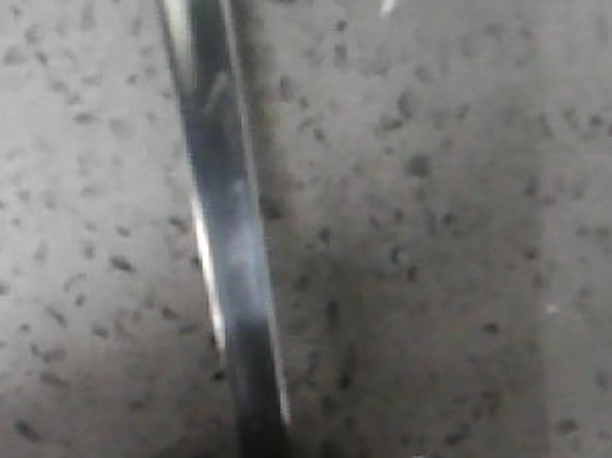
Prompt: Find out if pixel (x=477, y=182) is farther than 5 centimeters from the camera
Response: yes

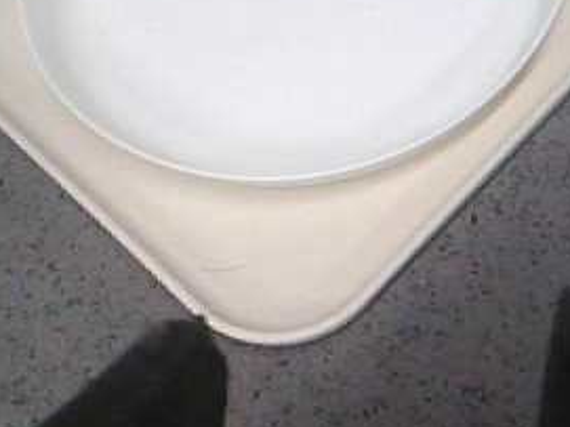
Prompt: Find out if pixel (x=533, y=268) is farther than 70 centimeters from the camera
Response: no

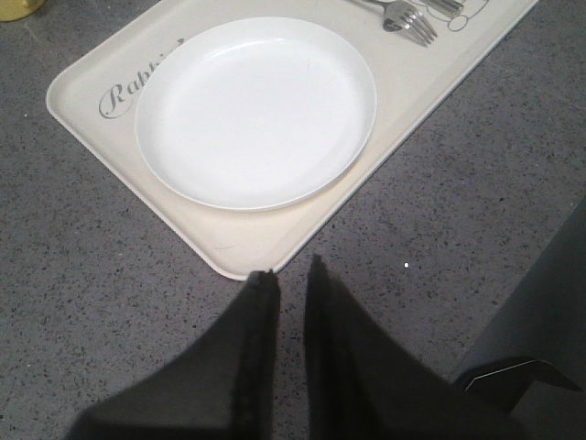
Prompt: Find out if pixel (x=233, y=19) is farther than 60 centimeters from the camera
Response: no

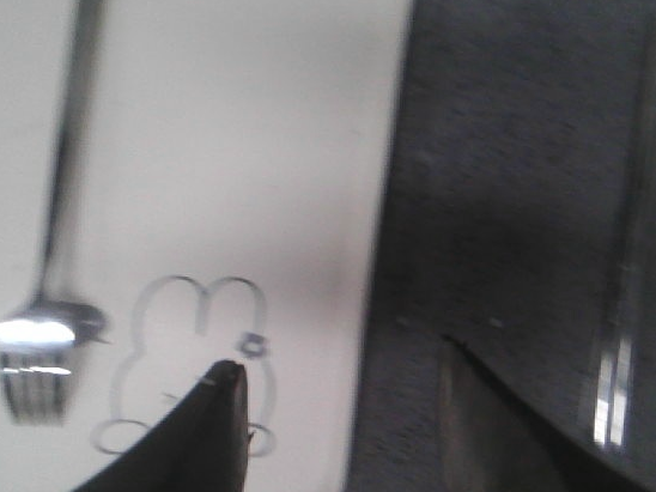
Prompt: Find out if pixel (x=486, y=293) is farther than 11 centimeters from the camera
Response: yes

